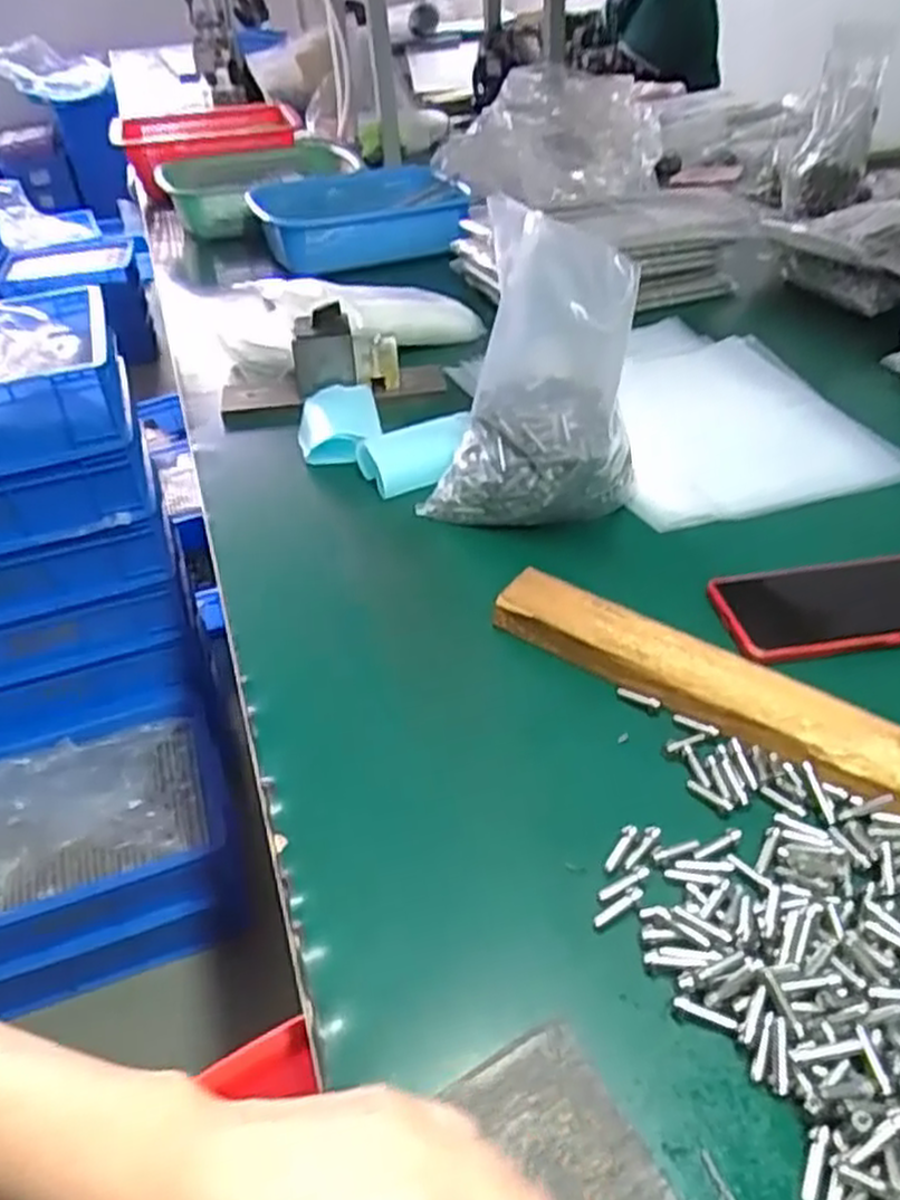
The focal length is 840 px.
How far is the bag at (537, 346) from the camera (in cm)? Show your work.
Edges: (568, 223), (497, 528)
Real size ≈ 21.9 cm
Size in pixels = √((568 - 497)² + (528 - 223)²) = 313 px
Depth = focal length · real size / size in pixels = 840 · 21.9 / 313 = 58.8 cm
